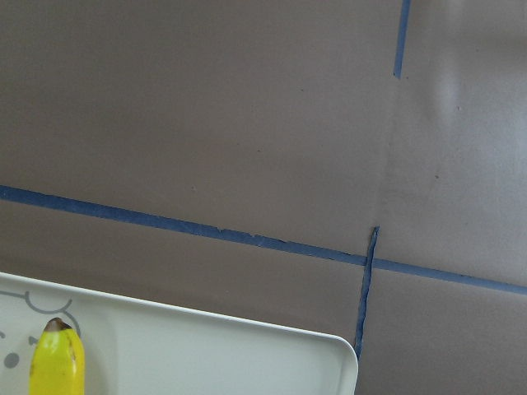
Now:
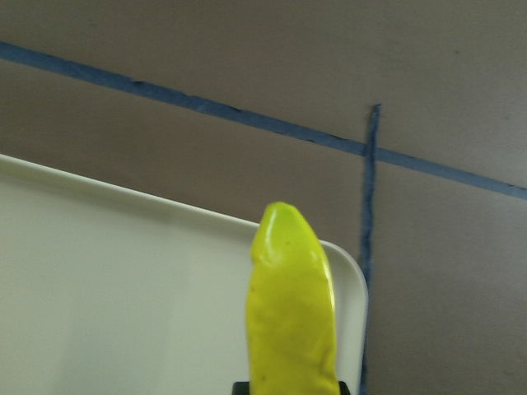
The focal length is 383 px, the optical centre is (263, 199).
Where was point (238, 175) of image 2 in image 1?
[282, 289]
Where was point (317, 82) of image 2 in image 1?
[337, 214]
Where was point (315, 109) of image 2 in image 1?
[334, 235]
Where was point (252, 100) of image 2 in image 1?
[293, 233]
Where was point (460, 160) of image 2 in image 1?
[430, 260]
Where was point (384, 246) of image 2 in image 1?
[373, 328]
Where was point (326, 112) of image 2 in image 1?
[341, 236]
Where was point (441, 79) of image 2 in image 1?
[422, 200]
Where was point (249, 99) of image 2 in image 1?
[291, 232]
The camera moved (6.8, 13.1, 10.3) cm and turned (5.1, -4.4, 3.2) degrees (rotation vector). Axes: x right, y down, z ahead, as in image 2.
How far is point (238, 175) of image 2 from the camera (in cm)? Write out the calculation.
Match in image 1: (282, 289)
Lens distortion: small
Corrected for the turn = (282, 289) rotated by (-5.1, 4.4, -3.2) degrees = (319, 325)
Disparity in y = 325 - 175 = 150 px
Pixels from centre = 325 - 199 = 126 px
Depth = (focal length × move down - pixels from centre × move ahead) / disparity = (383 × 13.1 - 126 × 10.3) / 150 = (5017.3 - 1297.8) / 150 = 3719.5 / 150 = 24.8 cm
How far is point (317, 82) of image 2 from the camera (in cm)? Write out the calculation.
Match in image 1: (337, 214)
Lens distortion: small
Corrected for the turn = (337, 214) rotated by (-5.1, 4.4, -3.2) degrees = (370, 244)
Disparity in y = 244 - 82 = 162 px
Pixels from centre = 244 - 199 = 45 px
Depth = (focal length × move down - pixels from centre × move ahead) / disparity = (383 × 13.1 - 45 × 10.3) / 162 = (5017.3 - 463.5) / 162 = 4553.8 / 162 = 28.1 cm
